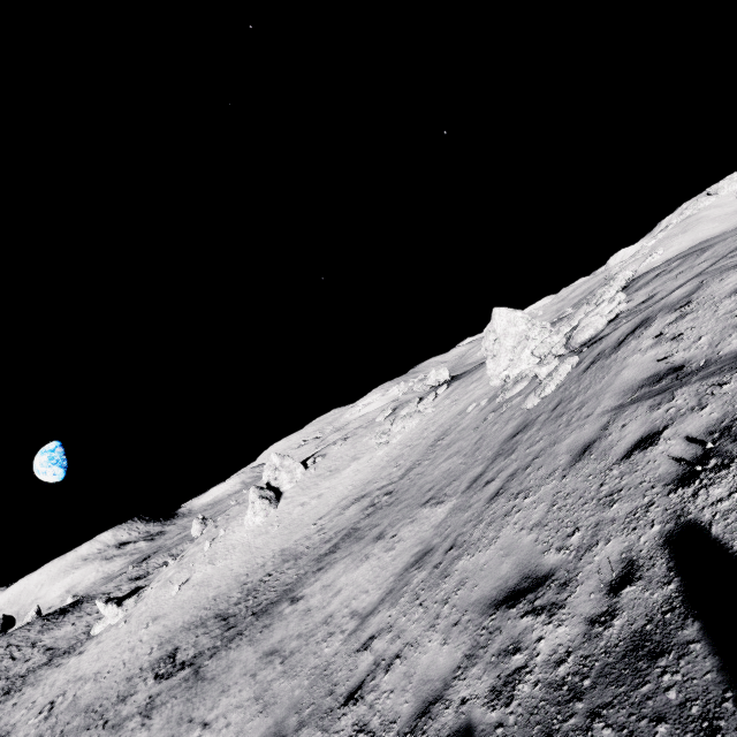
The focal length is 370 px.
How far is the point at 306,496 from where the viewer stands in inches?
1094

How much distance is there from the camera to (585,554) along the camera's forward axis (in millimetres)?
4203

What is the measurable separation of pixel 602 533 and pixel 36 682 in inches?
1789

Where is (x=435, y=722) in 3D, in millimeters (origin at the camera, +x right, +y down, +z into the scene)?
(754, 3964, 4125)

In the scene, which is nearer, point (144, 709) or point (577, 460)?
point (577, 460)

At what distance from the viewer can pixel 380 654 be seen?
634 centimetres

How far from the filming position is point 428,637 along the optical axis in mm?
5539

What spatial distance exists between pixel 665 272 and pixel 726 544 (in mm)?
13107

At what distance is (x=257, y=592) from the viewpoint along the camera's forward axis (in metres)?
17.9

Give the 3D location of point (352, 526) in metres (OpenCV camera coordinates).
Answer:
(-0.70, 7.10, 16.53)

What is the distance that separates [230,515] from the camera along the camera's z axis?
33062mm

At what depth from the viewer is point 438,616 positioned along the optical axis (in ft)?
18.9

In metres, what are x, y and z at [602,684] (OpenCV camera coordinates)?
(1.86, 2.51, 2.93)

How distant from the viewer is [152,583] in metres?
34.5

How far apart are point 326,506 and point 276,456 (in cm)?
1048

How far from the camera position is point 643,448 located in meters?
4.80

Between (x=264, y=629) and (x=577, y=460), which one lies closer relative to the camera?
(x=577, y=460)

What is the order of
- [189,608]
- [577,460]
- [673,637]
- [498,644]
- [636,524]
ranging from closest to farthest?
[673,637] < [636,524] < [498,644] < [577,460] < [189,608]

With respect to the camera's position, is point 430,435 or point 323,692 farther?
point 430,435

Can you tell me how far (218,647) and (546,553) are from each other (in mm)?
15439

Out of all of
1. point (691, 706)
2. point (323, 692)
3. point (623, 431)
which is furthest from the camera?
point (323, 692)

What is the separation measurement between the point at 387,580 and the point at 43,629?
61102 millimetres

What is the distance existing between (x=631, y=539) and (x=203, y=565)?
30.8m
